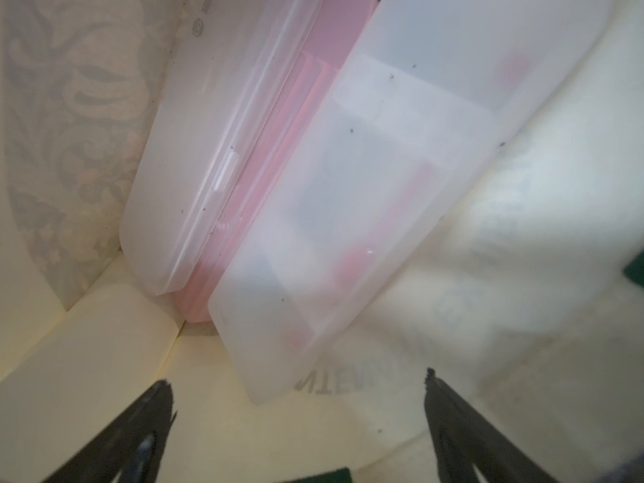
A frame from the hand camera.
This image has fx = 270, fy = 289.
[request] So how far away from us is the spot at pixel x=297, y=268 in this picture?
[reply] Somewhere near 13.4 cm.
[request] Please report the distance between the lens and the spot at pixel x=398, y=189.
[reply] Somewhere near 10.7 cm.
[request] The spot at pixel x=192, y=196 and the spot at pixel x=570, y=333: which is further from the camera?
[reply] Looks like the spot at pixel x=192, y=196.
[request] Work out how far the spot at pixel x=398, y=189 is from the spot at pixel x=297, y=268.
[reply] About 5.9 cm.
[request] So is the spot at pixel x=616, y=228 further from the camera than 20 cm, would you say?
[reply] No
